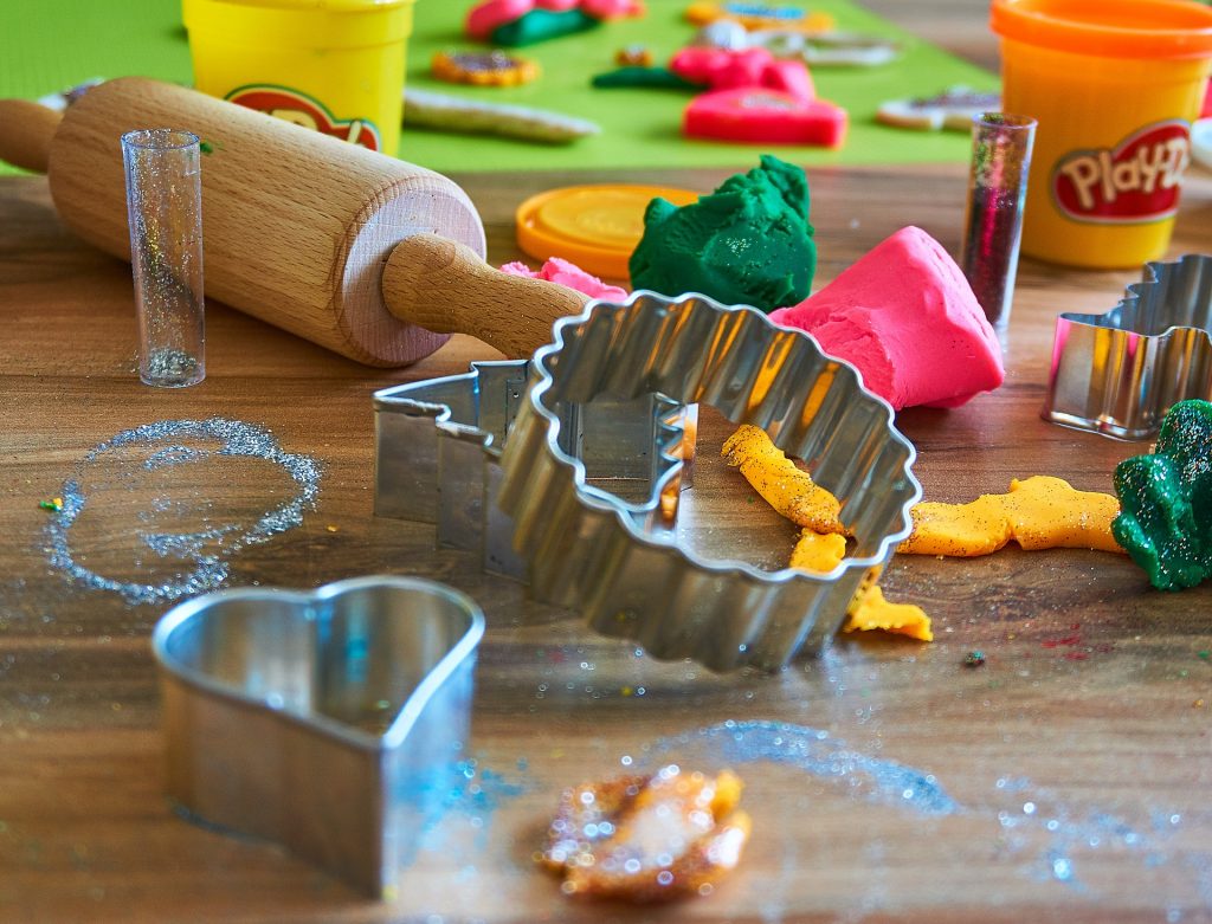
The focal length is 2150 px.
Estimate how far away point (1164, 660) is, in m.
0.464
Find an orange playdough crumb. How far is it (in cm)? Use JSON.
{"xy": [1016, 521], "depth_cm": 50.6}
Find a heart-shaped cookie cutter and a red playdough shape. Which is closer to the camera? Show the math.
Heart-shaped cookie cutter: pixel (321, 715), depth ≈ 42.8 cm
Red playdough shape: pixel (906, 323), depth ≈ 55.4 cm
Depths: 42.8 < 55.4
Closer: heart-shaped cookie cutter
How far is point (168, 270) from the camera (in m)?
0.558
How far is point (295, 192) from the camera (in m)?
0.573
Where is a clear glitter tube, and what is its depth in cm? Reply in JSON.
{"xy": [166, 254], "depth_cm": 55.7}
